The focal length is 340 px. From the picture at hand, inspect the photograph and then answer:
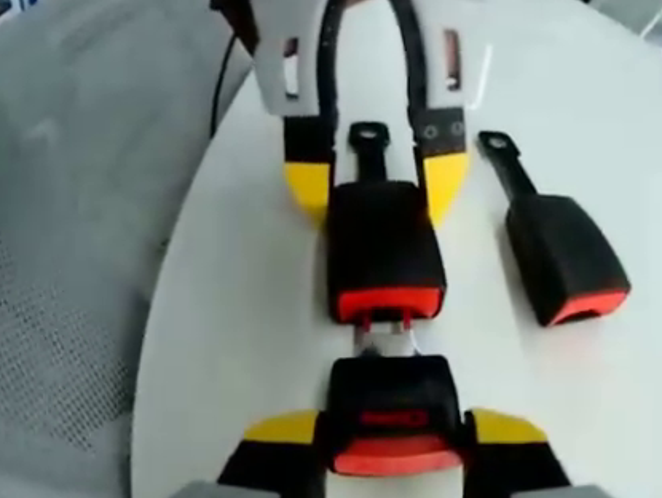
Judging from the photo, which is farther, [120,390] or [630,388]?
[120,390]

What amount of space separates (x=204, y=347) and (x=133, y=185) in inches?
5.00

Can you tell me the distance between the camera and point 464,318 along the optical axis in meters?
0.146

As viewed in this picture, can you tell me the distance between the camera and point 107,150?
178 mm

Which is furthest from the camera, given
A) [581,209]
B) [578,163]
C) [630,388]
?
[578,163]

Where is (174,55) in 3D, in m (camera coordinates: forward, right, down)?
(0.235, -0.142, -0.166)

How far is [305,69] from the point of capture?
0.119m

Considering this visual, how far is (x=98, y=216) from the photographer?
17.0cm

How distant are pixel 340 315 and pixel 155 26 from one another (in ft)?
0.892

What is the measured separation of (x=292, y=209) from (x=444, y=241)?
8.7 centimetres

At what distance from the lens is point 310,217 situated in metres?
0.190

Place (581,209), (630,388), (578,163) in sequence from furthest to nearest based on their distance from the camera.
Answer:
(578,163), (581,209), (630,388)

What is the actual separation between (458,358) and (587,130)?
0.868 ft

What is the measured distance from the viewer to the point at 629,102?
281 mm

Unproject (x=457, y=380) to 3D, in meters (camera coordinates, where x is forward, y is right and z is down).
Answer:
(0.129, 0.053, 0.057)

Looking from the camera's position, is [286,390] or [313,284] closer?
[286,390]

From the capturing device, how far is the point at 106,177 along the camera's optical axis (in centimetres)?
17.8

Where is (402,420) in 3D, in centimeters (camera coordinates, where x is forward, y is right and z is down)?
(10.1, 2.3, 5.8)

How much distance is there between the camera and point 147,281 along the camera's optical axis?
0.198 m

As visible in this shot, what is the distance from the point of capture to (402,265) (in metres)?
0.132

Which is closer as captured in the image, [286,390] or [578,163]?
[286,390]

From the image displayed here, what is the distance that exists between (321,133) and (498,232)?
0.367ft

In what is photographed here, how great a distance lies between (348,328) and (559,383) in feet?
0.340
